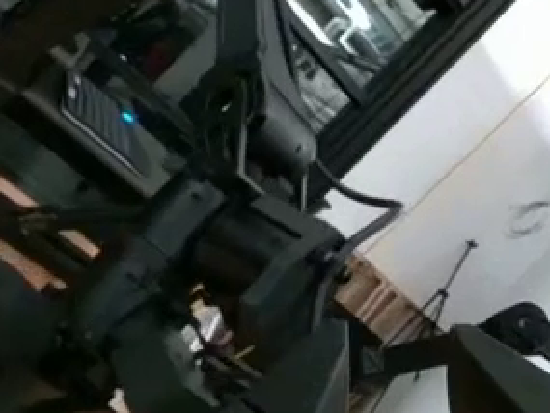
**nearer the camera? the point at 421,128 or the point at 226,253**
the point at 226,253

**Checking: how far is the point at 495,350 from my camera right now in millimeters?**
89 millimeters

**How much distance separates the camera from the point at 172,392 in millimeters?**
329 millimeters

